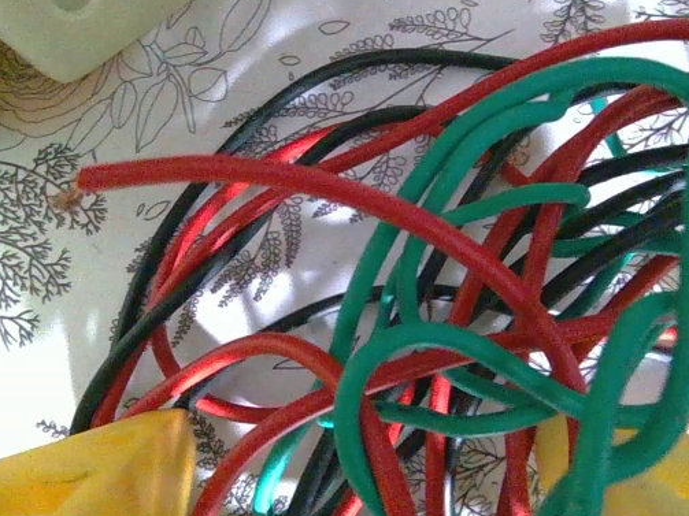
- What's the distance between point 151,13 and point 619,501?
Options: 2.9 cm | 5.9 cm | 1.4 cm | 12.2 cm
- 12.2 cm
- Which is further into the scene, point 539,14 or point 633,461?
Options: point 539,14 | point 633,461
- point 539,14
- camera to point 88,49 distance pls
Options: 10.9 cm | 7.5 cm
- 10.9 cm
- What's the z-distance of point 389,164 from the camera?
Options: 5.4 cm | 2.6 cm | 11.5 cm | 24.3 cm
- 11.5 cm
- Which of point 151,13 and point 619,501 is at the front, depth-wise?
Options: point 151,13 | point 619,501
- point 619,501
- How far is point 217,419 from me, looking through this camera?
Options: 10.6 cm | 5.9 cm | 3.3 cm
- 10.6 cm
